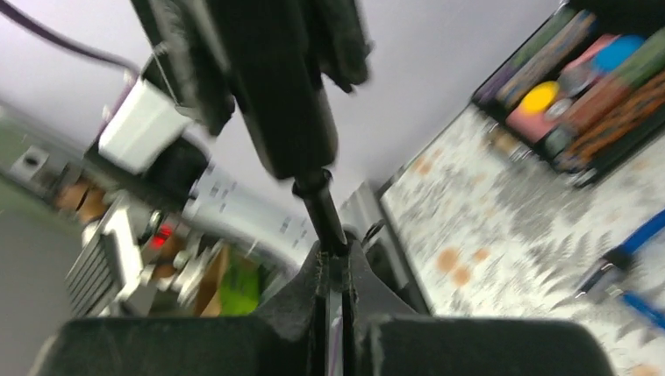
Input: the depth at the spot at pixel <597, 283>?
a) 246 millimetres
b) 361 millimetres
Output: b)
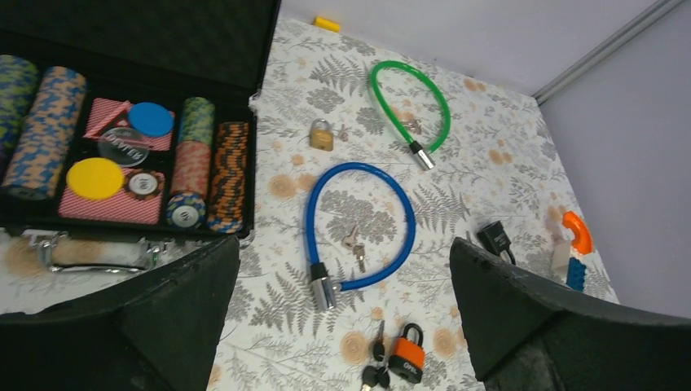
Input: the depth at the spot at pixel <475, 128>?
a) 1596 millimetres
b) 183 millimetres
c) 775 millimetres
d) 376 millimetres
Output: c)
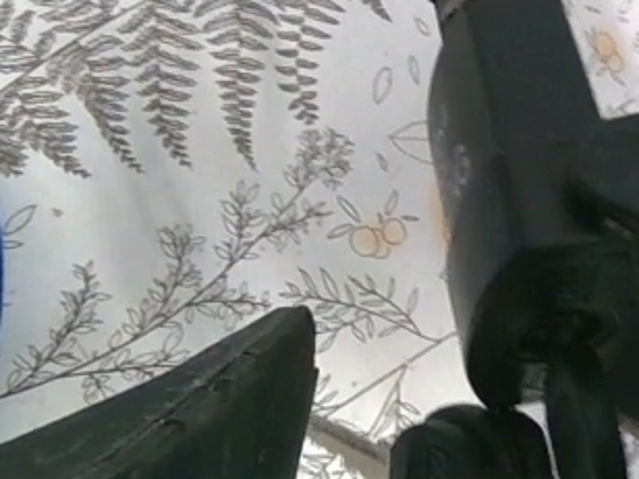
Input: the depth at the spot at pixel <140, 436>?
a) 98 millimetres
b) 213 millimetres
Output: a)
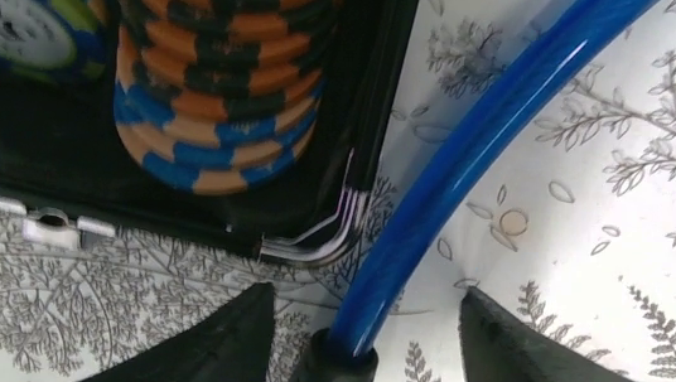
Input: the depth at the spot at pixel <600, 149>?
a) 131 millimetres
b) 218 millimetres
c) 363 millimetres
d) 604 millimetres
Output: a)
